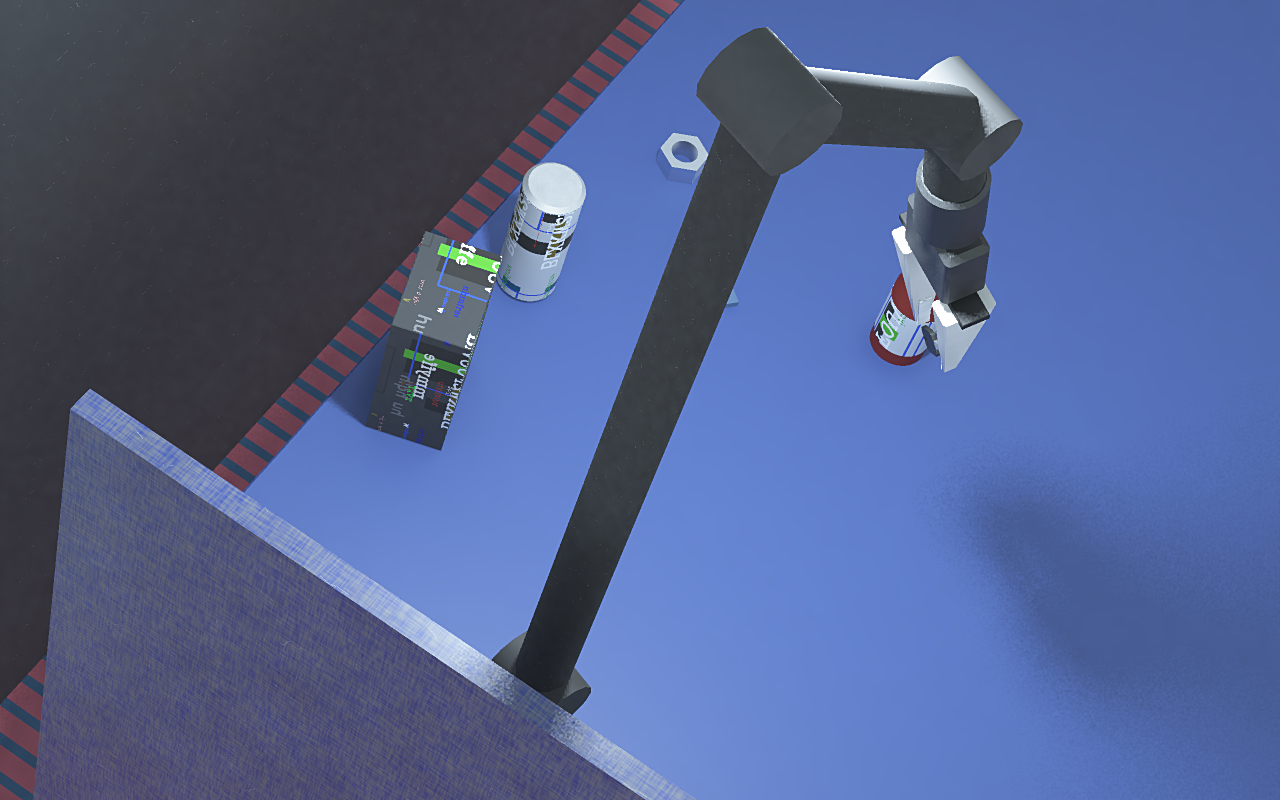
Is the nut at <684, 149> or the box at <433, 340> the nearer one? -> The box
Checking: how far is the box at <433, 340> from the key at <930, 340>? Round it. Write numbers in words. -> Forty centimetres
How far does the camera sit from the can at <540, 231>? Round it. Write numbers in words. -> Two hundred thirty-four centimetres
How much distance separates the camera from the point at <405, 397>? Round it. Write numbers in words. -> Two hundred twenty-eight centimetres
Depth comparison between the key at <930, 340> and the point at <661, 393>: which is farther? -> The key at <930, 340>
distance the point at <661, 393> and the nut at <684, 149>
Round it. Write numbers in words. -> Eighty-eight centimetres
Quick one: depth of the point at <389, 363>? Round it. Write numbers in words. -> Two hundred twenty-four centimetres
